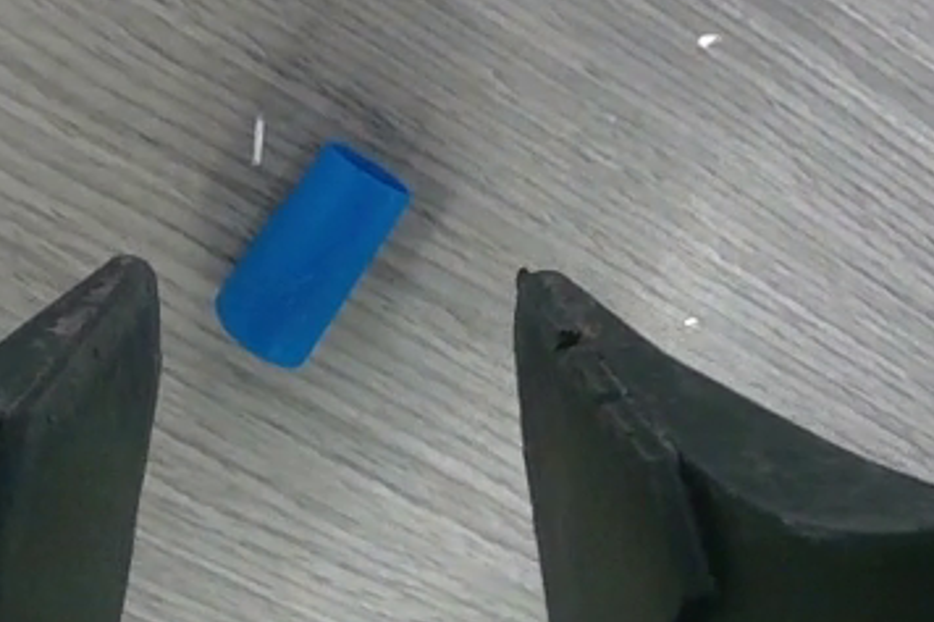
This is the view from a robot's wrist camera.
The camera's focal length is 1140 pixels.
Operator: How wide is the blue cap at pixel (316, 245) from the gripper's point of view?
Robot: 1.5cm
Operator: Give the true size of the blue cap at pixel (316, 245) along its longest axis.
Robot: 3.3cm
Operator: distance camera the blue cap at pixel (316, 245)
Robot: 16.1cm
